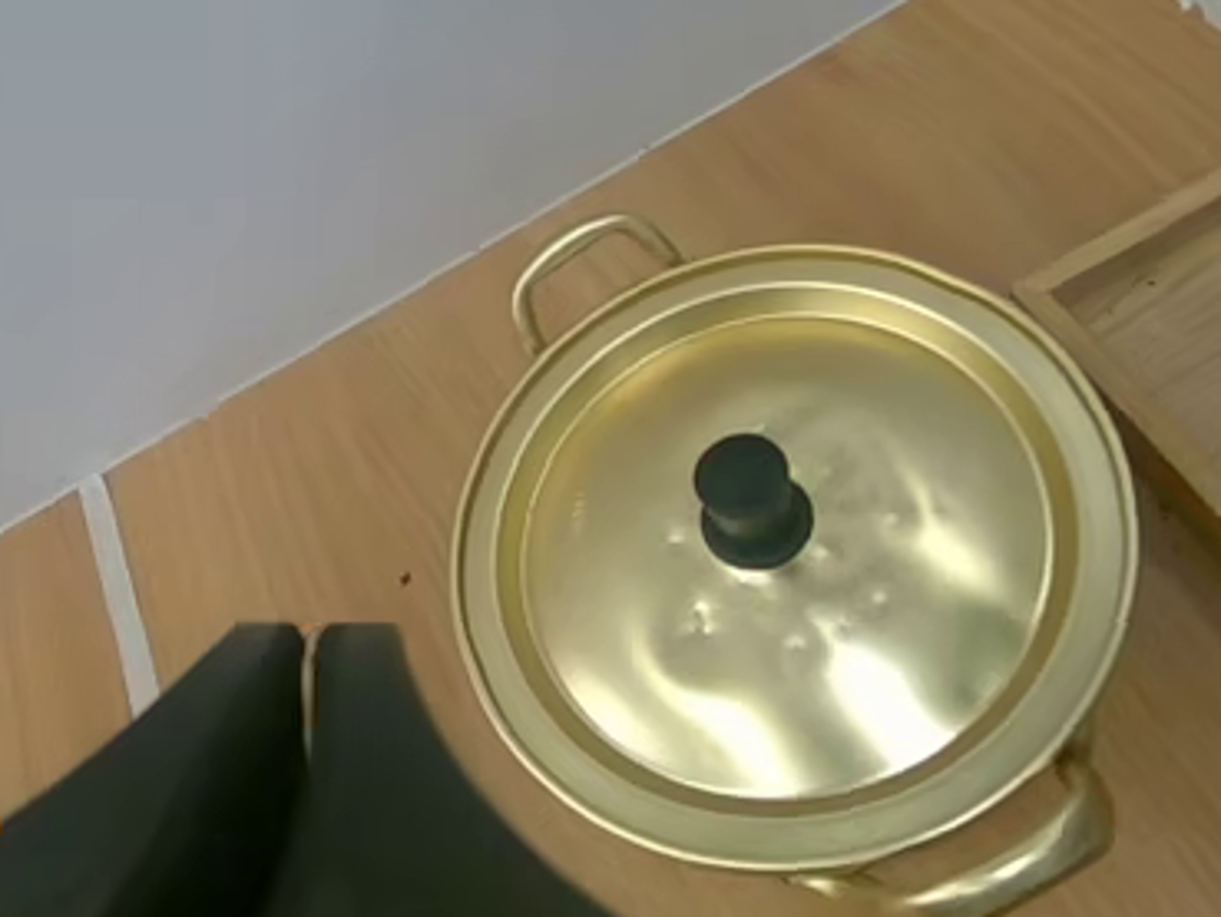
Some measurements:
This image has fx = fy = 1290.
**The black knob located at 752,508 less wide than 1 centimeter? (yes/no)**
no

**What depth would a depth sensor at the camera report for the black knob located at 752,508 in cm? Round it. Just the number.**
30

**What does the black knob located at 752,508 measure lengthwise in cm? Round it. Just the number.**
3

